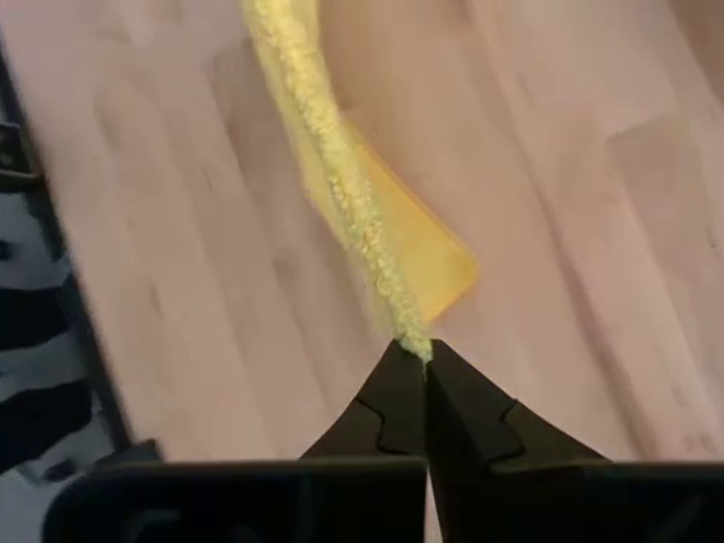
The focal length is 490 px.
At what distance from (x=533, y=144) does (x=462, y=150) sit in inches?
1.76

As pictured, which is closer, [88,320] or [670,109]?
[670,109]

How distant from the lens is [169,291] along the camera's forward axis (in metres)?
0.363

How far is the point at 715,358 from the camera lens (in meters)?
0.286

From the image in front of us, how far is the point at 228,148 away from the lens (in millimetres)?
351

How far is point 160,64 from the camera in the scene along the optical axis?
0.362 metres

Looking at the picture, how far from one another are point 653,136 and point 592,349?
0.448ft

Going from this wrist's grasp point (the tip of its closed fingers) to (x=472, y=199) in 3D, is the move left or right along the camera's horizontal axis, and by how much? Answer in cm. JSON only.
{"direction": "right", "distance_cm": 5.7}

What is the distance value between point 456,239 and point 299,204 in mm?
110

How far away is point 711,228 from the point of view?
28.5cm

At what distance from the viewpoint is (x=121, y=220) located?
371mm

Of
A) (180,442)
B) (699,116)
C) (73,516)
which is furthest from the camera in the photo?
(180,442)

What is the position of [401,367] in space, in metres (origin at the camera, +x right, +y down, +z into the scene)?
(0.007, 0.018, 0.090)

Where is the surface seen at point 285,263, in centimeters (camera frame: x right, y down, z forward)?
(-5.2, -0.6, 34.3)

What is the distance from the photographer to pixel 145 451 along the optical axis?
14.28 inches

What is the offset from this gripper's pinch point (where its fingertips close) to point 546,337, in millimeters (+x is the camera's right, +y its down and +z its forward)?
(103, 23, 199)

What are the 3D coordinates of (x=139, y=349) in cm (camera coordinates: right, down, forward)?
(-16.4, 5.8, 36.9)

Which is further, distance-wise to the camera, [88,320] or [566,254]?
[88,320]

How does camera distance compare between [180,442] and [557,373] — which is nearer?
[557,373]

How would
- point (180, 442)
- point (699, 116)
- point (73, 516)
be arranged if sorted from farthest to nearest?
point (180, 442)
point (699, 116)
point (73, 516)

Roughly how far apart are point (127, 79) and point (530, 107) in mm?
289

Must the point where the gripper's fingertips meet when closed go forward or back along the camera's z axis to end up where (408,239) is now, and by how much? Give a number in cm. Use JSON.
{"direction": "forward", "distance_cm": 21.4}

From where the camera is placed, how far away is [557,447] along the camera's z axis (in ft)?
0.200

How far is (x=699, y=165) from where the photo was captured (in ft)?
0.938

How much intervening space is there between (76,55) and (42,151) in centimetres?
7.7

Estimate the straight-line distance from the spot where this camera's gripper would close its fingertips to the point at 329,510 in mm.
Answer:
74

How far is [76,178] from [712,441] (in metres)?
0.475
